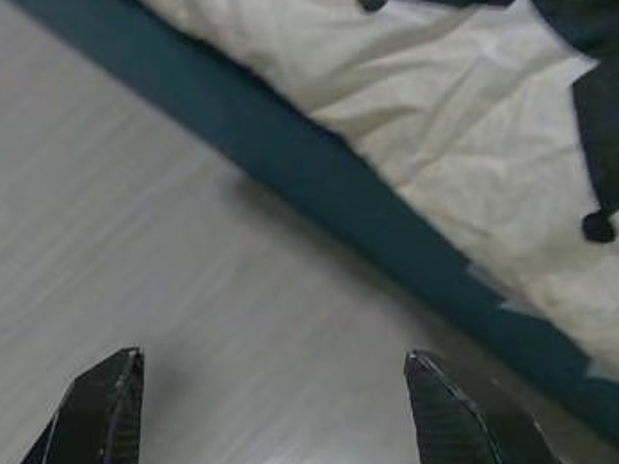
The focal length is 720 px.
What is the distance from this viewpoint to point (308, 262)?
2.664 feet

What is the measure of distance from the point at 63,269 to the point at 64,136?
0.20 meters

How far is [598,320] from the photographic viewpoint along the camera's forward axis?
40.2cm

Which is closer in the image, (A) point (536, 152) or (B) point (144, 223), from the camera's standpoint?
(A) point (536, 152)

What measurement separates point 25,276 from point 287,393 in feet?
1.15

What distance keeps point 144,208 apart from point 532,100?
560mm

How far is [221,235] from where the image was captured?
835mm

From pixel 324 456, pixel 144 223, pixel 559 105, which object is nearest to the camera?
pixel 559 105

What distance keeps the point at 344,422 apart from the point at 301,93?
0.37m

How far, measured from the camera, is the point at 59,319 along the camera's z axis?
805mm

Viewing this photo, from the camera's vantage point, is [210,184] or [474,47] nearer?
[474,47]

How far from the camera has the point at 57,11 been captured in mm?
902

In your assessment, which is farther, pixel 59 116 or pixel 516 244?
pixel 59 116

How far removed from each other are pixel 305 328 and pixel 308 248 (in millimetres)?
97

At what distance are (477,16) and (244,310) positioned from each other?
455mm

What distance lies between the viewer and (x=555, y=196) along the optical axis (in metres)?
0.39

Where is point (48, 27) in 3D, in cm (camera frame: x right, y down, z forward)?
(-36.5, -28.6, 100.2)

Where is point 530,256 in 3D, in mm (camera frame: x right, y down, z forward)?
(118, 14, 409)

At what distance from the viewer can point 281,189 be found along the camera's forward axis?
2.692 feet

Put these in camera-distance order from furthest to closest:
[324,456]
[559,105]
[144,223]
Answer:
[144,223] → [324,456] → [559,105]

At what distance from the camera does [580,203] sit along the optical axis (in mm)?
388

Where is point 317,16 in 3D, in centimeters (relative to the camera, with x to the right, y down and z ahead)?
(0.4, -12.4, 43.7)

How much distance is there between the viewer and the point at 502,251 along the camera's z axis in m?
0.42
